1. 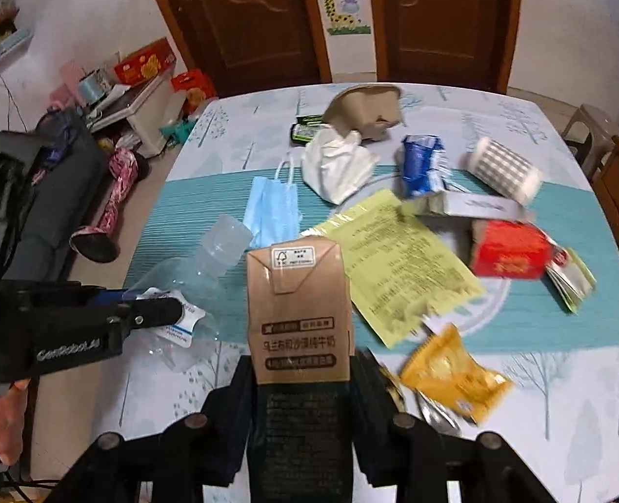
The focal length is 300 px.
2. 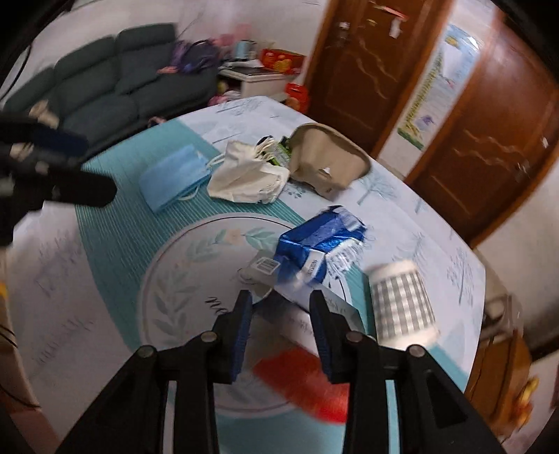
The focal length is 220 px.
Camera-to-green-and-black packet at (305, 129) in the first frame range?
15.2 in.
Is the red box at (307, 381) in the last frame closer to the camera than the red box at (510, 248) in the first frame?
Yes.
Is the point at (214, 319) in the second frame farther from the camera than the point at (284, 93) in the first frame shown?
No.
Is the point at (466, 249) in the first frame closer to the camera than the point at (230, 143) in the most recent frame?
No.
